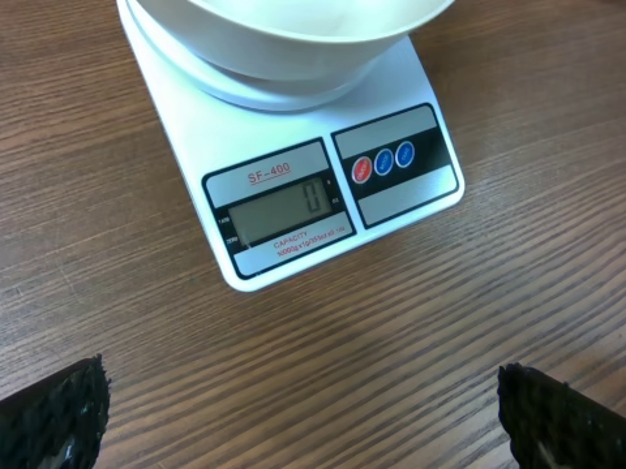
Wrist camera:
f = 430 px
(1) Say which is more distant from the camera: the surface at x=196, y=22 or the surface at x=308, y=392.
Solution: the surface at x=308, y=392
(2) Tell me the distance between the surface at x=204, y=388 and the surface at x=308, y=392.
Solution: 54 millimetres
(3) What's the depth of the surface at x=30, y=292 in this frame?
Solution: 198 millimetres
